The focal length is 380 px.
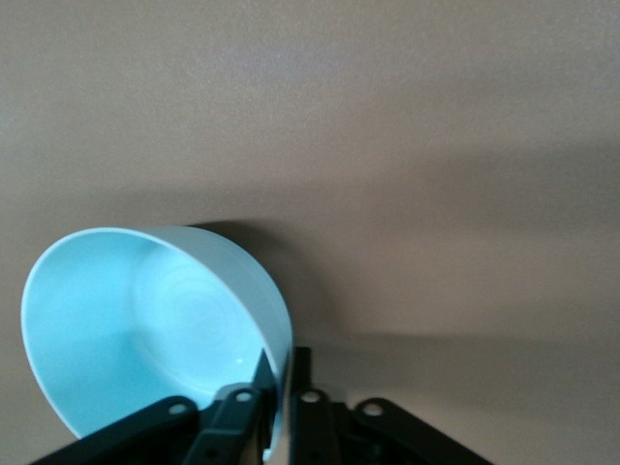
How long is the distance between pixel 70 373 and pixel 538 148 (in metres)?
0.222

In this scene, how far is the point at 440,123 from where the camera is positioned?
0.137 meters

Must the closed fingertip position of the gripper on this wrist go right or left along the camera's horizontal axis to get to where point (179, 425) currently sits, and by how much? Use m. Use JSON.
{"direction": "left", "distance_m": 0.027}

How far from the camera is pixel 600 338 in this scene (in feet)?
0.467

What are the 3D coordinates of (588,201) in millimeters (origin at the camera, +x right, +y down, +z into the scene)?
(97, -11, 131)

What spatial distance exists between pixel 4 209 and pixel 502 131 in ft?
0.833

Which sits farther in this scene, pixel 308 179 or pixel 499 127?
pixel 308 179

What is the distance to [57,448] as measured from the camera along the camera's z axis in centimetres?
25.6

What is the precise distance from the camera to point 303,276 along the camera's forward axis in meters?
0.169

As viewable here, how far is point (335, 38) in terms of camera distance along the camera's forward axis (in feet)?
0.455

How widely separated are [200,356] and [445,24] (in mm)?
185

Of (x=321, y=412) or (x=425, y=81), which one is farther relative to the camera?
(x=425, y=81)

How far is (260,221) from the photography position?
0.168 meters

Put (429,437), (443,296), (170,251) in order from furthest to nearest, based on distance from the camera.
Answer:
(170,251), (443,296), (429,437)

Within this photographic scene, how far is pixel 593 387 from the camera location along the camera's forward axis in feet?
0.486

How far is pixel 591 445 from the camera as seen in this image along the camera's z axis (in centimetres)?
15.5

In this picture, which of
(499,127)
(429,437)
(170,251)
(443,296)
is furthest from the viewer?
(170,251)

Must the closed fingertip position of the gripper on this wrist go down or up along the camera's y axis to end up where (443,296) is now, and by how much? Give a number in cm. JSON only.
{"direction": "up", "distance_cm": 3.4}

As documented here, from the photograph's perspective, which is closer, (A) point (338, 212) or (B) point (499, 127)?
(B) point (499, 127)

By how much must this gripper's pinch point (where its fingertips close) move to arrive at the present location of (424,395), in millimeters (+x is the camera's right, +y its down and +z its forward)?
(62, 14, 5)

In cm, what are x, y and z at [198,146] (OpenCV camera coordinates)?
(-5.1, -3.9, 16.6)

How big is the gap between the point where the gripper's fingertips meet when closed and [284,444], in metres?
0.064

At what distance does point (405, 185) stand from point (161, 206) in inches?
4.50

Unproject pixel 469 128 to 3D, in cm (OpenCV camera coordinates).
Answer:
(5.7, -3.8, 13.5)

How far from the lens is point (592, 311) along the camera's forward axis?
140 mm

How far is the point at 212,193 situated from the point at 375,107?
80 millimetres

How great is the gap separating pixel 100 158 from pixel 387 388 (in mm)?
177
